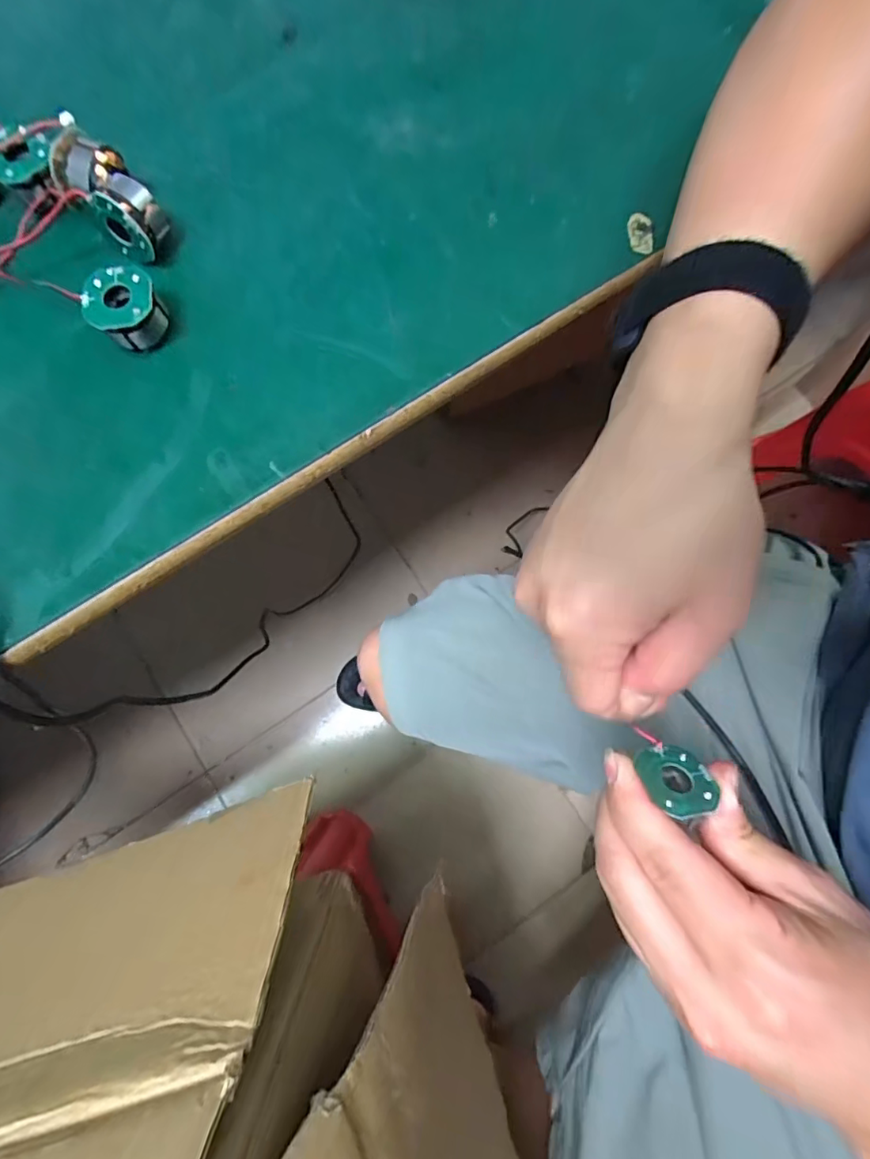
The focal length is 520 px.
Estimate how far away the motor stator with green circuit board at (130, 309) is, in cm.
24.0
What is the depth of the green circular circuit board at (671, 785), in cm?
21.2
